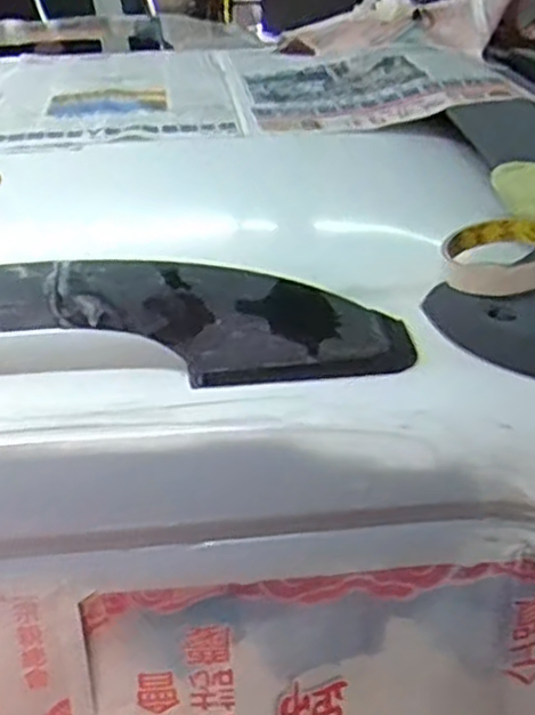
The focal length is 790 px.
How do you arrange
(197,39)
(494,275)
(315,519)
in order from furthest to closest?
1. (197,39)
2. (494,275)
3. (315,519)

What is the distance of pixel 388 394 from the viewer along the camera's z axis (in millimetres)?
509

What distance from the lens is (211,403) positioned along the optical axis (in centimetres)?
50.2

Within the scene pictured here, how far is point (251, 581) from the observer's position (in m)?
0.49

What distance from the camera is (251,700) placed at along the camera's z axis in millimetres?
511

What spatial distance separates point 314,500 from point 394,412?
75 millimetres

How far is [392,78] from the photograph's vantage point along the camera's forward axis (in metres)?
1.01

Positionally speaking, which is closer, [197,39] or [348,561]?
[348,561]

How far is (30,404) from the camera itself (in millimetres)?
502

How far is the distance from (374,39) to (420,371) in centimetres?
87.0

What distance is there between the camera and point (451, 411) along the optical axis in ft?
1.65

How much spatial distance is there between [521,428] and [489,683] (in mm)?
176

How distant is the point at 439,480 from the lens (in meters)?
0.49

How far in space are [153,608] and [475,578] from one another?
206 mm

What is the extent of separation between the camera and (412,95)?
94.9 cm

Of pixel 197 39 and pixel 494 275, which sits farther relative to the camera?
pixel 197 39

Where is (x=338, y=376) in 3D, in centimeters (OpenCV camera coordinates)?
(4.6, 1.3, 52.0)

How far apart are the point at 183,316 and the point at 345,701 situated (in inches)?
10.93

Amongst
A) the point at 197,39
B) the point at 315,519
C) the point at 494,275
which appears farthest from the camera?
the point at 197,39

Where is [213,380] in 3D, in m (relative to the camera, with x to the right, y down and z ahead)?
(-0.035, 0.016, 0.520)

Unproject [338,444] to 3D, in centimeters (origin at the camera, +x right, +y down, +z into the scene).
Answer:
(4.3, 5.5, 48.9)

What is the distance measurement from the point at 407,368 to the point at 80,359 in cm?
21.5
